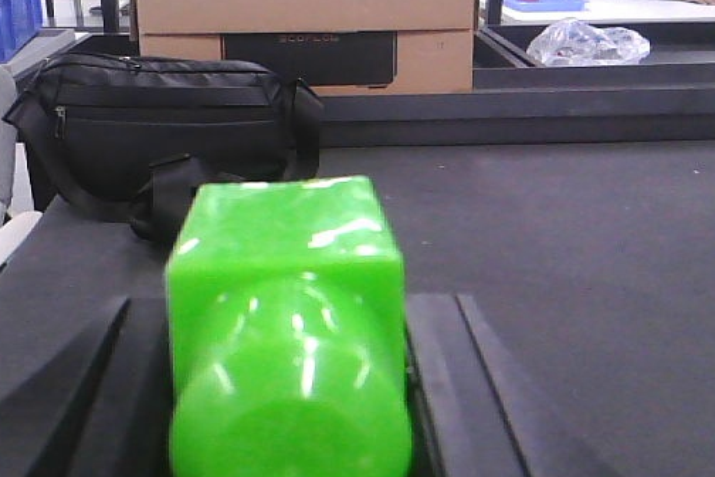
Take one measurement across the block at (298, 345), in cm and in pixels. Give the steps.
True size: about 2.9 cm
Edge pixels: (171, 349), (406, 343)
Size in the image = sqrt((406 - 171)^2 + (349 - 343)^2) = 235 px
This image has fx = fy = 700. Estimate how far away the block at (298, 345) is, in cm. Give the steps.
Depth = focal length * true size / size in the image = 700 * 2.9 / 235 = 8.6 cm
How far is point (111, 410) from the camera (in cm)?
8.4
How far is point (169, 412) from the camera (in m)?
0.09
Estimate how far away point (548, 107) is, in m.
0.93
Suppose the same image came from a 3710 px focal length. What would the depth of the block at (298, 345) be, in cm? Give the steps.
Depth = focal length * true size / size in the image = 3710 * 2.9 / 235 = 45.8 cm
